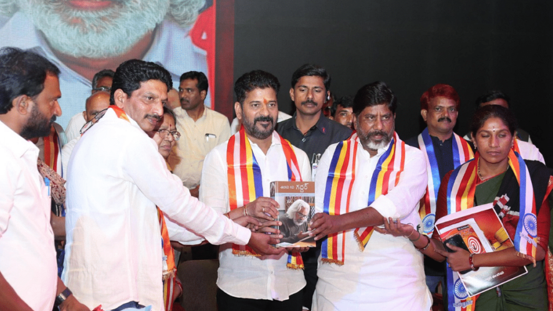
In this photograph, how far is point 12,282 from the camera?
5.63 ft

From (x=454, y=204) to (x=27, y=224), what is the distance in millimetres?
2196

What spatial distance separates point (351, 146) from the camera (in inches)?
123

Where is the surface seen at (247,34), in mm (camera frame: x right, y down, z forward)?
(-295, -1242, 5590)

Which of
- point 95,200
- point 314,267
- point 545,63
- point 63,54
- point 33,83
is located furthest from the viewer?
point 545,63

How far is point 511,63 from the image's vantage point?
6427 millimetres

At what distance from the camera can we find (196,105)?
5249 millimetres

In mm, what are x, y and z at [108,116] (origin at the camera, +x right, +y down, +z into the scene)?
(-706, -162, 2272)

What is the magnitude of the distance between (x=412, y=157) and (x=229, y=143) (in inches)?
40.6

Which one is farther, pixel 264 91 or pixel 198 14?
pixel 198 14

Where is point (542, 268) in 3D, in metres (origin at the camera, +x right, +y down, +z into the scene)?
(1.43, 0.61, 3.01)

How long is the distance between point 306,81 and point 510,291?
2.04 meters

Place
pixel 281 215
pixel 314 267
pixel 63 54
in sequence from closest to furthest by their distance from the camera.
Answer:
pixel 281 215, pixel 314 267, pixel 63 54

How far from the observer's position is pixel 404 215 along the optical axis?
2.89 meters

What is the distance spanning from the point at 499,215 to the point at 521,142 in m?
1.71

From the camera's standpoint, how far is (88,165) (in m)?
2.16

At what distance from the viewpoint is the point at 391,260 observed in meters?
2.86

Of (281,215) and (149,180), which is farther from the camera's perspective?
(281,215)

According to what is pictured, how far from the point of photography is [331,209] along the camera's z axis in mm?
2985

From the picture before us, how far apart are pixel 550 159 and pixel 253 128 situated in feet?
16.4

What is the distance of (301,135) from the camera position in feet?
13.1

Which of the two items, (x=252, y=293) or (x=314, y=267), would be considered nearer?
(x=252, y=293)

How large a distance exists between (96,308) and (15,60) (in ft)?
2.93
